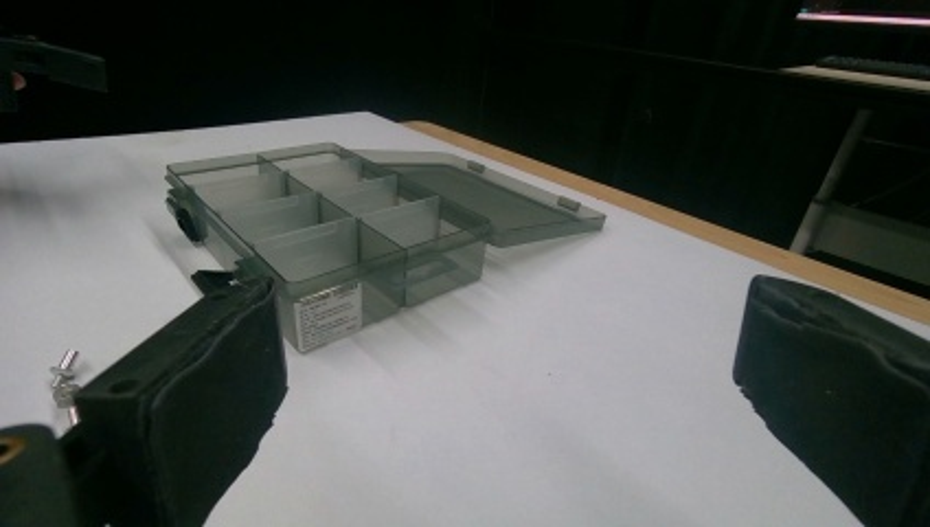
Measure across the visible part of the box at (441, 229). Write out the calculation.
True size ≈ 28.6 cm
Opposite edges: (217, 260), (589, 210)
Size in pixels = sqrt((589 - 217)^2 + (260 - 210)^2) = 375 px
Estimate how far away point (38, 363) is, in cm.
21.2
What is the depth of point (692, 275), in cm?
34.0
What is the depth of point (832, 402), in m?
0.068
